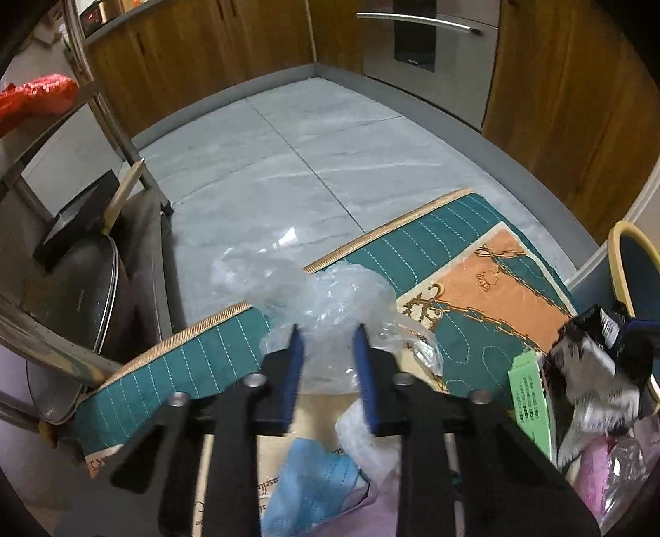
Of the spot at (162, 210) and the spot at (484, 234), the more distant from the viewpoint is the spot at (162, 210).
The spot at (377, 222) is at a depth of 53.1 cm.
Looking at the spot at (333, 221) and the spot at (453, 215), the one further back is the spot at (333, 221).
The camera sees the spot at (291, 226) at a depth of 54.9 cm.
The spot at (377, 222) and the spot at (484, 234) are 34.4 cm apart.
From the lens, the spot at (489, 196) is about 54.4 cm away.
